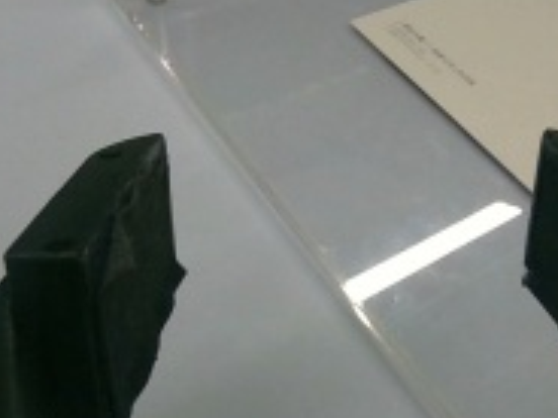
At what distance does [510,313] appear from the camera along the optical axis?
177 millimetres

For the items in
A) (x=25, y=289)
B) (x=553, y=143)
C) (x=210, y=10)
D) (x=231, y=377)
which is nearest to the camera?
(x=25, y=289)

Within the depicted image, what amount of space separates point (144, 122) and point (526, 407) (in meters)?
0.146

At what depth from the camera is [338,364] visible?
16.6 cm

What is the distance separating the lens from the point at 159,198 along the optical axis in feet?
0.329

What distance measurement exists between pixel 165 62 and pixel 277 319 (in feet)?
0.376

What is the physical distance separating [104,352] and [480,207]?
0.488 feet

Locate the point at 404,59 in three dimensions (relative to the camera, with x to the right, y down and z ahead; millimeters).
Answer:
(48, -57, 249)

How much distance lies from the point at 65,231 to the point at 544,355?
13.5 centimetres

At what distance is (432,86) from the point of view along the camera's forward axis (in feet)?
0.782

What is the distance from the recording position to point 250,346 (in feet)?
0.554

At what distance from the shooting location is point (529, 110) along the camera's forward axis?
0.761 feet

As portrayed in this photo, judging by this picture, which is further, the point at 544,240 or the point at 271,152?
the point at 271,152

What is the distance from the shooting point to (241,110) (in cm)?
22.7

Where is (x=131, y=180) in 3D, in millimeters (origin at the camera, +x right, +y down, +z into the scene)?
(-20, -4, 92)

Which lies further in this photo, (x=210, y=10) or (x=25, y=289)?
(x=210, y=10)

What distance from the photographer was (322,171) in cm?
21.0

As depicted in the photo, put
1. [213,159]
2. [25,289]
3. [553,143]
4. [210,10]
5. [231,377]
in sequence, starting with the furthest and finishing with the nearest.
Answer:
[210,10], [213,159], [231,377], [553,143], [25,289]

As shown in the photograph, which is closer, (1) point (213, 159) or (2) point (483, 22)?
(1) point (213, 159)

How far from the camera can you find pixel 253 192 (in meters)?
0.203

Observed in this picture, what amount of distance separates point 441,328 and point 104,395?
0.113 metres

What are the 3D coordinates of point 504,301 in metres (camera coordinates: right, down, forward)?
(0.063, 0.026, 0.180)

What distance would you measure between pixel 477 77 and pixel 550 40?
43 mm
